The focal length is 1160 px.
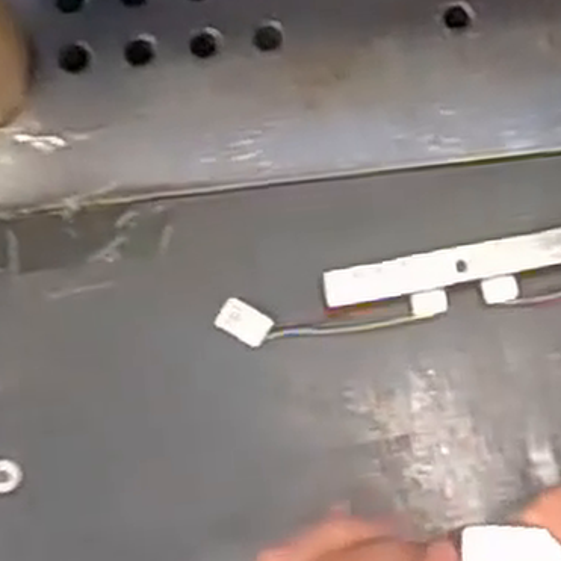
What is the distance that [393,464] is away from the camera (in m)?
0.417

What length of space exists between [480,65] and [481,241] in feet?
0.249

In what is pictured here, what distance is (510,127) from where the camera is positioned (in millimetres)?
440

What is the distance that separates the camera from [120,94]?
45.7cm

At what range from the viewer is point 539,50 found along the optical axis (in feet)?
1.470

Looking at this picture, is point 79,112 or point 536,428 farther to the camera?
point 79,112

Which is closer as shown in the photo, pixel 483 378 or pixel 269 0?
pixel 483 378

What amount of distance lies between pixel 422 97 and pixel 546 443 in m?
0.140

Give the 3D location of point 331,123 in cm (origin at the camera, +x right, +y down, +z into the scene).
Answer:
(2.0, -6.0, 44.5)

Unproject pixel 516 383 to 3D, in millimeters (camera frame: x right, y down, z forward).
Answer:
(86, 37, 416)

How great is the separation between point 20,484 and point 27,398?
0.031m

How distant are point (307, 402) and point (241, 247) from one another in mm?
63

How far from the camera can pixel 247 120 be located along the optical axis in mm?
448

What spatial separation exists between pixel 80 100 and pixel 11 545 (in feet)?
0.551

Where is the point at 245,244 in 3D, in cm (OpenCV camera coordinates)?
(-1.3, -1.3, 43.2)

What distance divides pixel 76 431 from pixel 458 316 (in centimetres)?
14.4

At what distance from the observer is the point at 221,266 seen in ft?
1.415

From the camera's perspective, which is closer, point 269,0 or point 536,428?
point 536,428

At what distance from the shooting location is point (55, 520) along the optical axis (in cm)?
41.9

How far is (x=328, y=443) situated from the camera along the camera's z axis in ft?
1.374

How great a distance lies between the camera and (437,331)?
419 millimetres
